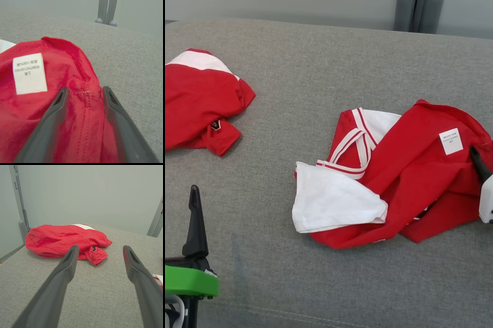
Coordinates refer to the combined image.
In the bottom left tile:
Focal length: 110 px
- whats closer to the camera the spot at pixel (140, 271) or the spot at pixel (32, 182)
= spot at pixel (140, 271)
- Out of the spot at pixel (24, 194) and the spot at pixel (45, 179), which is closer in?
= spot at pixel (45, 179)
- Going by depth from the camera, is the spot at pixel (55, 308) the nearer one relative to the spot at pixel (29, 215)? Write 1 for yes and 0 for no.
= 1
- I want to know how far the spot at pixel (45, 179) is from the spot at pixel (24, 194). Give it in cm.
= 22.3
